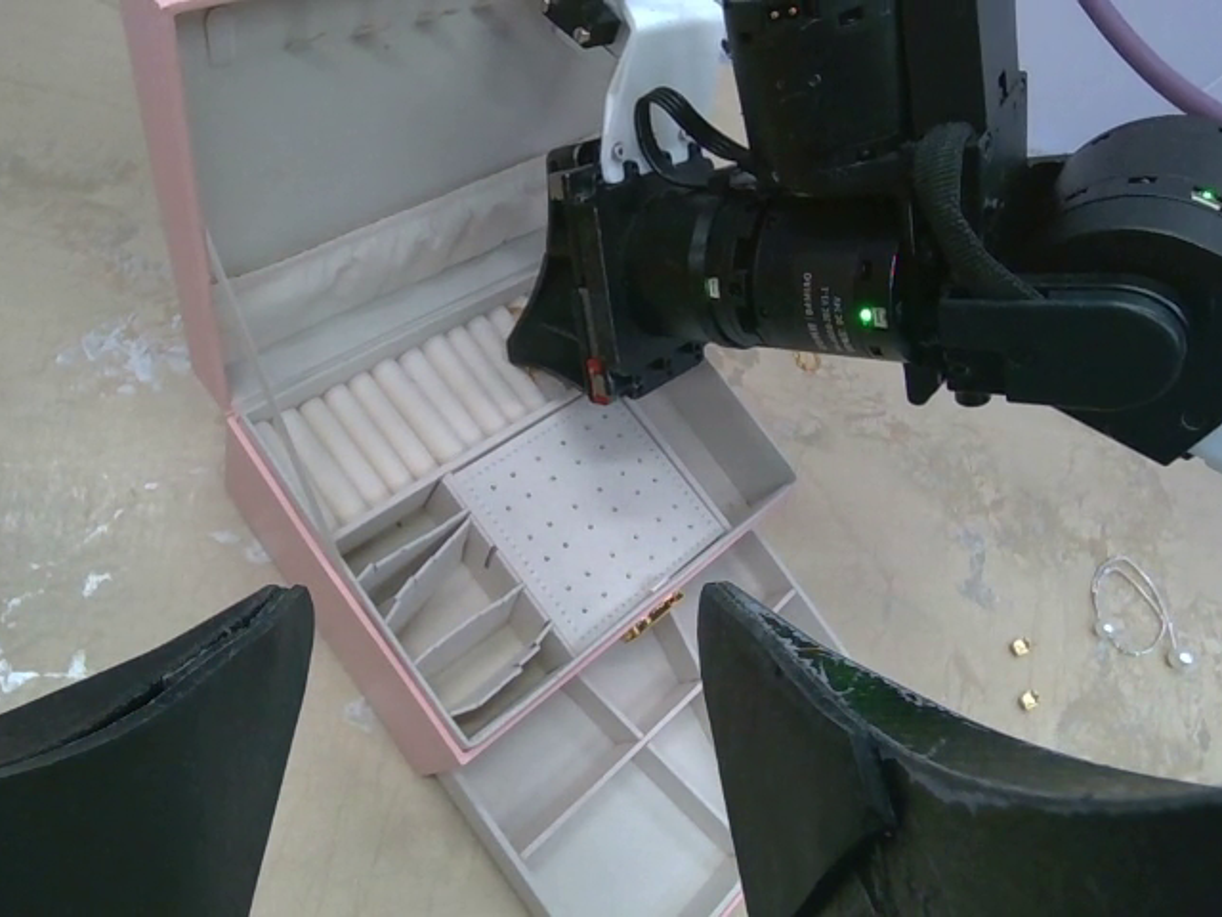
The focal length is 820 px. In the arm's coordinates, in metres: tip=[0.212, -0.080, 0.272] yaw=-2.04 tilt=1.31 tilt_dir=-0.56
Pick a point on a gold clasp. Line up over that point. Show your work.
Gold clasp: at (631, 635)
Where the gripper would land: (329, 764)
Error right in the picture ≈ 0.117 m
Error up in the picture ≈ 0.052 m
Picture right, in the arm's axes = (cos(yaw), sin(yaw)) = (cos(-2.04), sin(-2.04)) = (-0.452, -0.892)
Picture up, in the arm's axes = (-sin(yaw), cos(yaw)) = (0.892, -0.452)
Move = error right × picture right + error up × picture up = 0.117 × (-0.452, -0.892) + 0.052 × (0.892, -0.452) = (-0.007, -0.128) m
Goal = tip + move = (0.212, -0.080) + (-0.007, -0.128) = (0.205, -0.208) m
Distance to move = √((-0.007)² + (-0.128)²) = 0.128 m
Lined up already (within 0.02 m)? 0.128 ≥ 0.02, so no
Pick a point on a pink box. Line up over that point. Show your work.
Pink box: at (501, 520)
Where the gripper would land: (329, 764)
Error right in the picture ≈ 0.055 m
Error up in the picture ≈ 0.097 m
Picture right, in the arm's axes = (cos(yaw), sin(yaw)) = (cos(-2.04), sin(-2.04)) = (-0.452, -0.892)
Picture up, in the arm's axes = (-sin(yaw), cos(yaw)) = (0.892, -0.452)
Move = error right × picture right + error up × picture up = 0.055 × (-0.452, -0.892) + 0.097 × (0.892, -0.452) = (0.062, -0.093) m
Goal = tip + move = (0.212, -0.080) + (0.062, -0.093) = (0.274, -0.173) m
Distance to move = √(0.062² + (-0.093)²) = 0.112 m
Lined up already (within 0.02 m)? 0.112 ≥ 0.02, so no
